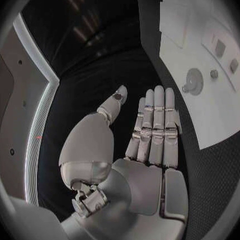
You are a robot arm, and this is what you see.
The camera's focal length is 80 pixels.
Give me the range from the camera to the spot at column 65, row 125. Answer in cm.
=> 91 centimeters.
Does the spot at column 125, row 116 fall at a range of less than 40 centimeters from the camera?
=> No.
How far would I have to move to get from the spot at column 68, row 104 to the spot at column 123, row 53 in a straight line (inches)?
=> 45 inches.
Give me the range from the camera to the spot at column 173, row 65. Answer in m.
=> 0.20 meters.
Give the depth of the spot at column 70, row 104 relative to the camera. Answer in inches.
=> 40 inches.
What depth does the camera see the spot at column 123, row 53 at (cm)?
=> 113 centimeters.
